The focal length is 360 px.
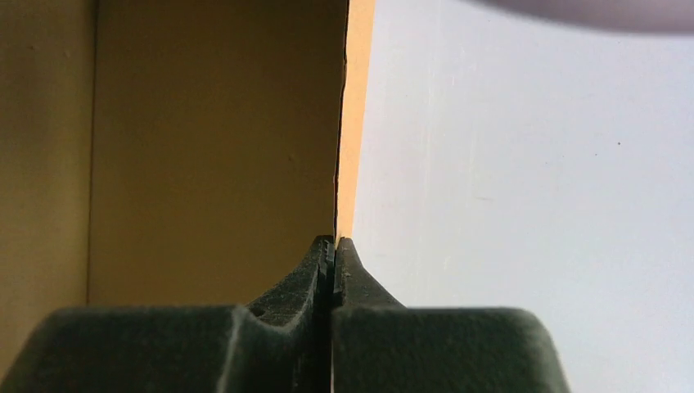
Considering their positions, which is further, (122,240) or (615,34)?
(615,34)

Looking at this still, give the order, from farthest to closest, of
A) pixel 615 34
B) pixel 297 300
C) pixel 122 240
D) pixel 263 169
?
pixel 615 34 > pixel 122 240 > pixel 263 169 > pixel 297 300

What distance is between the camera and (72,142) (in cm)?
19.6

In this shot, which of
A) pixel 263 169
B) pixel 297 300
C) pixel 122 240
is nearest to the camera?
pixel 297 300

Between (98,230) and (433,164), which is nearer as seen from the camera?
(98,230)

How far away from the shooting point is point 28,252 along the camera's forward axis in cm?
20.0

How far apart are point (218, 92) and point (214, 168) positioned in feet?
0.125

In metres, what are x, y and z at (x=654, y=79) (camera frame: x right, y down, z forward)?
(0.399, -0.155, 0.459)

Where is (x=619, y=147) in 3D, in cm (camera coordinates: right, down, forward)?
(36.9, -7.0, 48.0)

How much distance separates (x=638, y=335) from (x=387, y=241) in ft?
1.270

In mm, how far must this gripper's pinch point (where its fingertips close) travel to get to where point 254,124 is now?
74

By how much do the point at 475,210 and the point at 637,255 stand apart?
0.743 feet

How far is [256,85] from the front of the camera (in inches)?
6.77

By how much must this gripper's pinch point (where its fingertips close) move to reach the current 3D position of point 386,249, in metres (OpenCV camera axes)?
(0.067, 0.065, 0.438)

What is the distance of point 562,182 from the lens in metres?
0.505

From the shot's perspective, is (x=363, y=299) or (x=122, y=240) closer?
(x=363, y=299)

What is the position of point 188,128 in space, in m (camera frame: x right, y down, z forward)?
(-0.084, -0.037, 0.185)

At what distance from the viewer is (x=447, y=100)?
1.738ft

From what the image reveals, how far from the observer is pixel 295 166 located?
174 millimetres

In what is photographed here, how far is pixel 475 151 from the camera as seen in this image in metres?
0.531

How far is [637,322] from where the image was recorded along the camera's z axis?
1.664 feet

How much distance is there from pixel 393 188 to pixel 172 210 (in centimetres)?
41.2

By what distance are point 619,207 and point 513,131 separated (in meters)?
0.178

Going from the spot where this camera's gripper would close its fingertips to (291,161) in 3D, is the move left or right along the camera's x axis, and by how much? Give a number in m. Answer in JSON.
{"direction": "left", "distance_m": 0.023}

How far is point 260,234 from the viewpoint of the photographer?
0.606 ft

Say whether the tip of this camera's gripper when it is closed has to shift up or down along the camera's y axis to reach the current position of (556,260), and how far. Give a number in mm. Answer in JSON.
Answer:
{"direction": "down", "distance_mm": 73}

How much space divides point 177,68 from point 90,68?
0.055 meters
